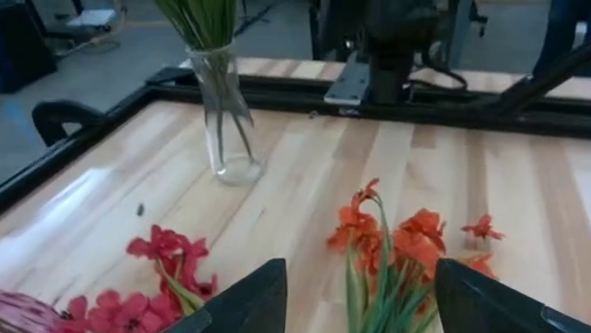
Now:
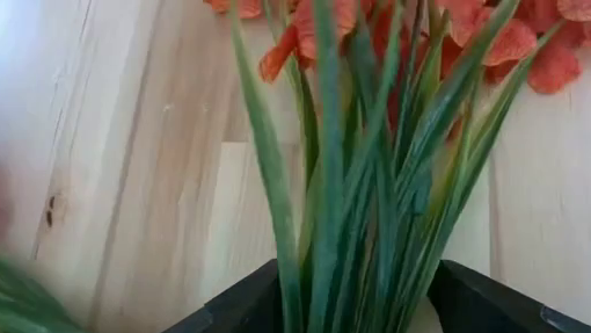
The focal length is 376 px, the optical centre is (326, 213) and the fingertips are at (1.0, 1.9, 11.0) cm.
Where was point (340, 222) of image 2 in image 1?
[376, 325]
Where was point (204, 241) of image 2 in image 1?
out of view
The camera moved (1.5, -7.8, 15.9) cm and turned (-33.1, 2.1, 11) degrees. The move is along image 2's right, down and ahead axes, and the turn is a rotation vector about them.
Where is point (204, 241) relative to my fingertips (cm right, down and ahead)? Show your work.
In image 1: out of view, so can't triangulate
Depth ≈ 11.7 cm
Right of the camera = (x - centre x) × depth / focal length = (204 - 326) × 11.7 / 376 = -3.8 cm
Down from the camera = (y - centre y) × depth / focal length = (241 - 213) × 11.7 / 376 = 0.9 cm
Offset = (right, down, depth) - fingertips = (-3.8, 0.9, 11.7) - (1.0, 1.9, 11.0) = (-4.8, -1.0, 0.7) cm
Would the fingertips close on that exact spot? maybe
